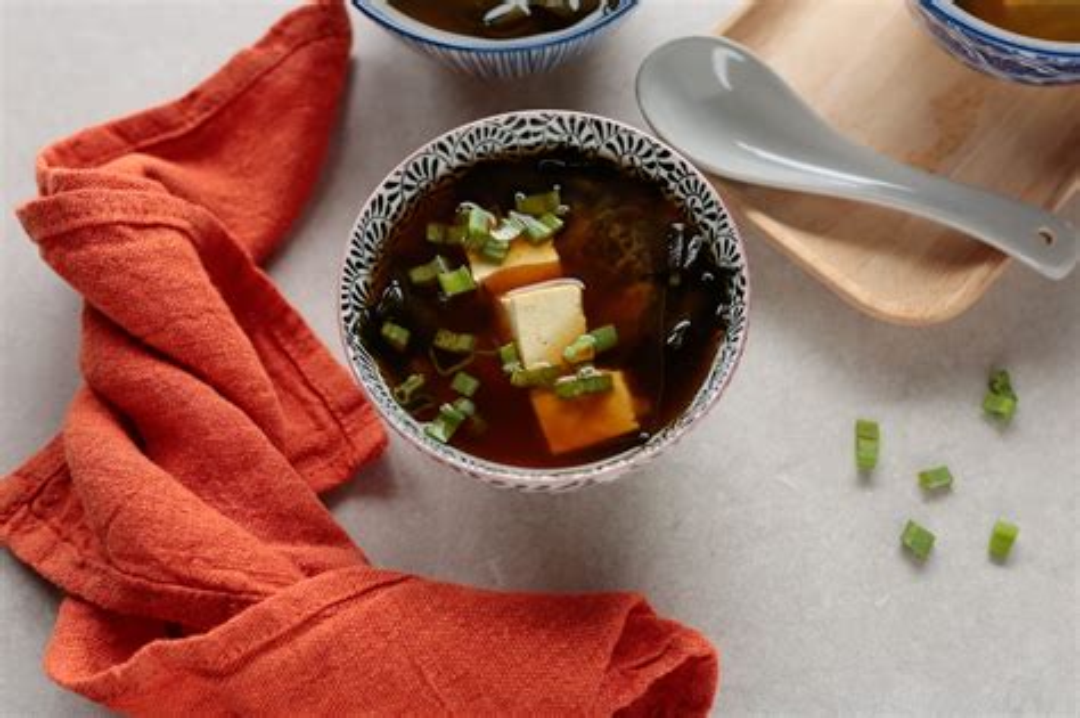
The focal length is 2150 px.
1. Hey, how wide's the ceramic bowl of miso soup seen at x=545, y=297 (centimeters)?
12.0 cm.
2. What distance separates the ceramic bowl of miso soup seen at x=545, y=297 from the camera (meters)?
0.628 m.
